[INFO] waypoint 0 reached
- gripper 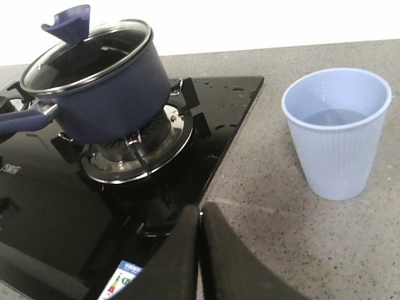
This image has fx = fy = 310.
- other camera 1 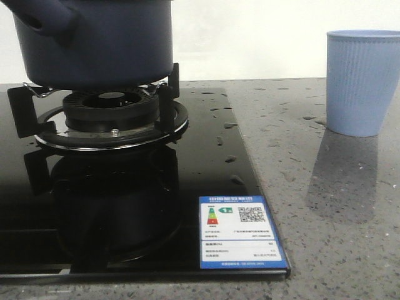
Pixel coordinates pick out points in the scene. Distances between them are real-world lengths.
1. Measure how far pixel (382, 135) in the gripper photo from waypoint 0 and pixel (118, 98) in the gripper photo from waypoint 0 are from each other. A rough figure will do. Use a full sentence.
Pixel (382, 135) in the gripper photo from waypoint 0 and pixel (118, 98) in the gripper photo from waypoint 0 are 0.30m apart.
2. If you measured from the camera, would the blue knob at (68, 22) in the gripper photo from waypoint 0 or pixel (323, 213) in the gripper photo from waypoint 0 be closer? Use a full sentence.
In the comparison between the blue knob at (68, 22) in the gripper photo from waypoint 0 and pixel (323, 213) in the gripper photo from waypoint 0, the closer to the camera is pixel (323, 213) in the gripper photo from waypoint 0.
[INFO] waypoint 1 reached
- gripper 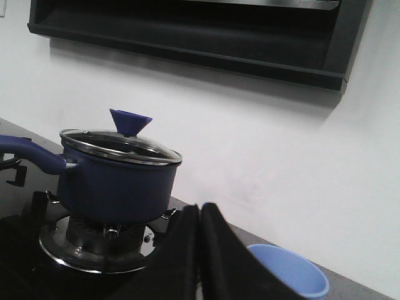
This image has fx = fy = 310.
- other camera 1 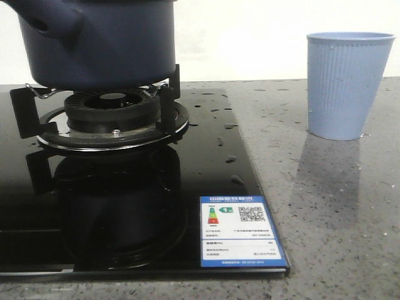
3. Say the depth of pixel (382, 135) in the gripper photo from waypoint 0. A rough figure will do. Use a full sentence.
In camera coordinates, pixel (382, 135) in the gripper photo from waypoint 0 has a depth of 0.35m.
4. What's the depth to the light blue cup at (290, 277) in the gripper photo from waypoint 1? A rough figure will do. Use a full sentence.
The light blue cup at (290, 277) in the gripper photo from waypoint 1 appears at a camera distance of 0.33m.
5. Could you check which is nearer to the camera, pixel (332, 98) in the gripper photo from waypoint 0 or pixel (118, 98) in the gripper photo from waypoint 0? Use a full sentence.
Looking at pixel (332, 98) in the gripper photo from waypoint 0 and pixel (118, 98) in the gripper photo from waypoint 0, the camera sits closer to pixel (332, 98) in the gripper photo from waypoint 0.
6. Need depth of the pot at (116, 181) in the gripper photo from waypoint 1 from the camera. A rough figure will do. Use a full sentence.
The pot at (116, 181) in the gripper photo from waypoint 1 appears at a camera distance of 0.37m.
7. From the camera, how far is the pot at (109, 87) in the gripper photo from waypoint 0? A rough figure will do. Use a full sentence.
The pot at (109, 87) in the gripper photo from waypoint 0 lies at roughly 0.34m from the camera.
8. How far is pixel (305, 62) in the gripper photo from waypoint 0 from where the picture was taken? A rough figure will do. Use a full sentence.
Looking through the camera, pixel (305, 62) in the gripper photo from waypoint 0 is about 0.50m away.
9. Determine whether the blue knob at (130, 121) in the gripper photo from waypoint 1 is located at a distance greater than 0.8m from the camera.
nope
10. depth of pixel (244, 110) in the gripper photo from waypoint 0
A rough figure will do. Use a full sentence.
The depth of pixel (244, 110) in the gripper photo from waypoint 0 is 0.45m.
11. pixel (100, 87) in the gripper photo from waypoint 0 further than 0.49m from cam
nope
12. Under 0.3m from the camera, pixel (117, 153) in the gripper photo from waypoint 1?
nope
